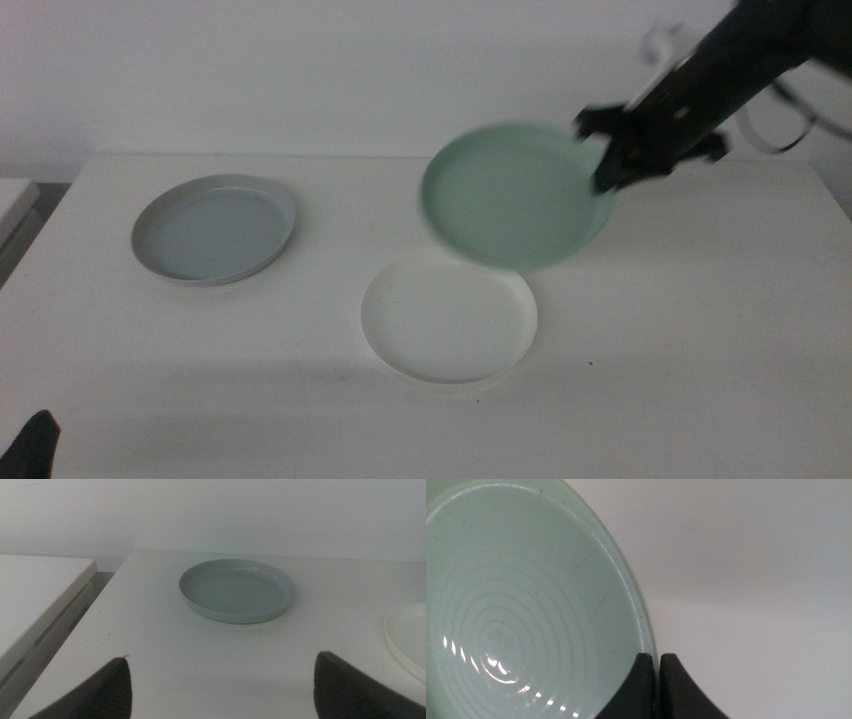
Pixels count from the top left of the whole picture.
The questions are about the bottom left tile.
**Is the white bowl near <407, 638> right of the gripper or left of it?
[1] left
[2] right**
[2] right

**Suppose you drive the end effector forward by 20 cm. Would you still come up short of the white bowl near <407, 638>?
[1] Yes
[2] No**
[1] Yes

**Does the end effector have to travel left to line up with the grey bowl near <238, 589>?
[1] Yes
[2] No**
[2] No

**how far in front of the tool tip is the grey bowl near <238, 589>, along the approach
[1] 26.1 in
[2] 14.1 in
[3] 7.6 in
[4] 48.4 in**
[2] 14.1 in

